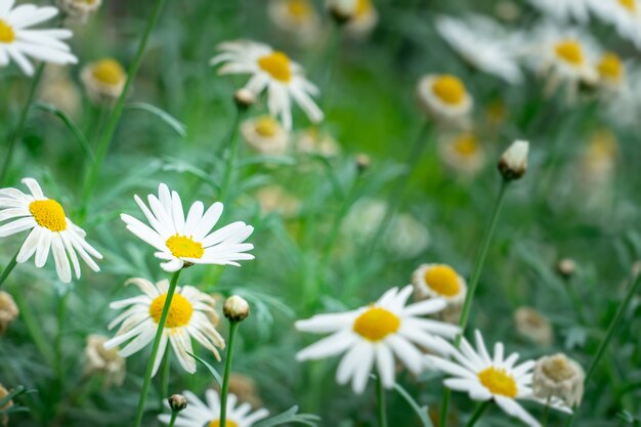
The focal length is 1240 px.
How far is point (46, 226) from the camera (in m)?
0.34
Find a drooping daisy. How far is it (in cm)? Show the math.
Position in the image: (378, 337)
Opposite edges: (296, 355), (456, 327)
Size in pixels = sqrt((456 - 296)^2 + (355 - 327)^2) = 162 px
Physical size: about 4.2 cm
Distance from the camera = focal length * physical size / size in pixels = 1240 * 4.2 / 162 = 32.1 cm
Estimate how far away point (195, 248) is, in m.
0.34
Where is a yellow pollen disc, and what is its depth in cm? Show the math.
Position in the image: (376, 324)
Opposite edges: (353, 328), (399, 321)
Size in pixels = sqrt((399 - 353)^2 + (328 - 321)^2) = 47 px
Physical size: about 1.2 cm
Distance from the camera = focal length * physical size / size in pixels = 1240 * 1.2 / 47 = 31.7 cm
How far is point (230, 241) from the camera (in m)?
0.34
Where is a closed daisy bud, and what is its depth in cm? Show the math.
Position in the image: (558, 379)
Opposite edges: (535, 367), (582, 392)
Size in pixels = sqrt((582 - 535)^2 + (392 - 367)^2) = 53 px
Physical size: about 1.5 cm
Distance from the camera = focal length * physical size / size in pixels = 1240 * 1.5 / 53 = 35.1 cm
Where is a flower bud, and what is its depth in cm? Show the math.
Position in the image: (514, 161)
Opposite edges: (506, 180), (522, 141)
Size in pixels = sqrt((522 - 506)^2 + (180 - 141)^2) = 42 px
Physical size: about 1.2 cm
Distance from the camera = focal length * physical size / size in pixels = 1240 * 1.2 / 42 = 35.4 cm
